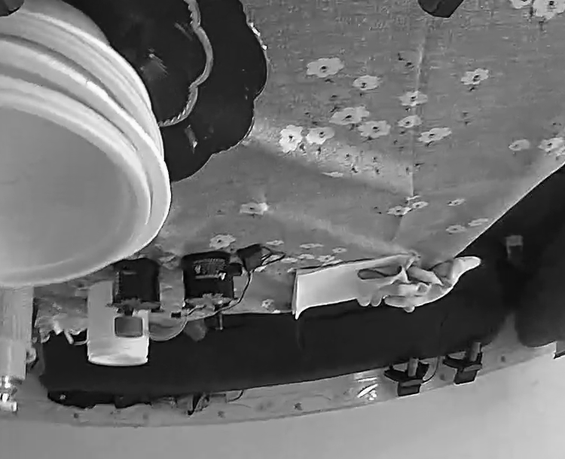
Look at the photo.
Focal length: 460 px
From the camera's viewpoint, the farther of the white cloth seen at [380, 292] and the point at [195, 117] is the white cloth seen at [380, 292].
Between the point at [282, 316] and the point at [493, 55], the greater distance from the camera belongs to the point at [282, 316].
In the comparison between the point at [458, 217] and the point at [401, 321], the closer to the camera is the point at [458, 217].
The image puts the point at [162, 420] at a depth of 1.707 m.
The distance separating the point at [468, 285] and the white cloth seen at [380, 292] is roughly 1.067 m.
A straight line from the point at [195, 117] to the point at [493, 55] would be 0.198 m long.
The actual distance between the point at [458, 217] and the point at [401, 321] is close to 1.149 m.
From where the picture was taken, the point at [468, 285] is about 1.624 m away.
